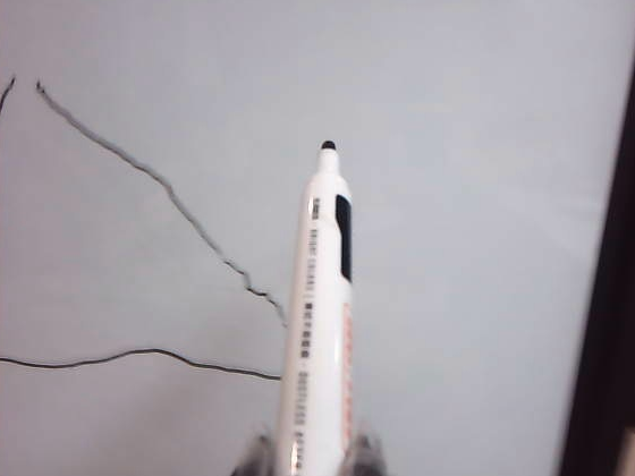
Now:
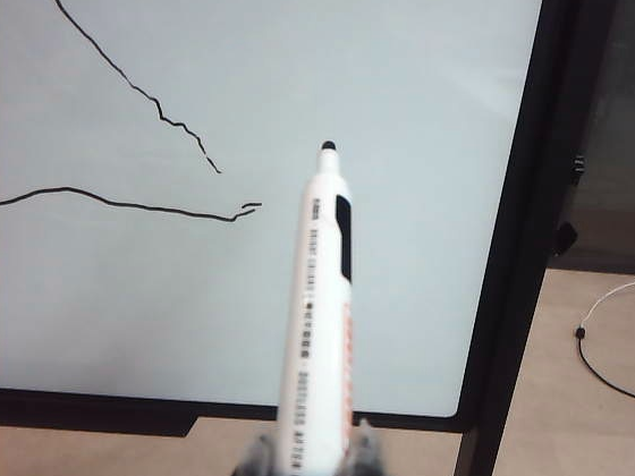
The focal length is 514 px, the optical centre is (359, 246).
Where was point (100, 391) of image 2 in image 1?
out of view
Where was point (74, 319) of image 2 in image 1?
[145, 475]
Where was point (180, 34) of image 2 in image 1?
[271, 219]
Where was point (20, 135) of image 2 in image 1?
[122, 302]
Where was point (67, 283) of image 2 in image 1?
[144, 439]
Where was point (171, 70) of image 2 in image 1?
[260, 248]
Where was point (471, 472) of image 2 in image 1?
out of view
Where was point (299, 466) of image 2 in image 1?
moved
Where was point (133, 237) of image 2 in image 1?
[210, 397]
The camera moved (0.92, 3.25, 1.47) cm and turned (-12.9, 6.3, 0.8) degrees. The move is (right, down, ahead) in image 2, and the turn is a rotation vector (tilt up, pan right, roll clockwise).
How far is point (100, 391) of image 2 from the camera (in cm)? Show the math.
Same point in image 1: out of view, so can't triangulate
Depth by eye ~ 42.4 cm
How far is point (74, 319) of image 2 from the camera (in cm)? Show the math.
Same point in image 1: (145, 475)
Lens distortion: small
With the camera's turn undone = (145, 475) rotated by (12.9, -6.3, -0.8) degrees = (96, 358)
Shift in y = 358 - 319 = 39 px
Pixels from centre = 358 - 246 = 112 px
Depth = (focal length * move down - pixels from centre * move ahead) / shift = (514 * 3.25 - 112 * 1.47) / 39 = (1670.5 - 164.64) / 39 = 1505.86 / 39 = 38.6 cm
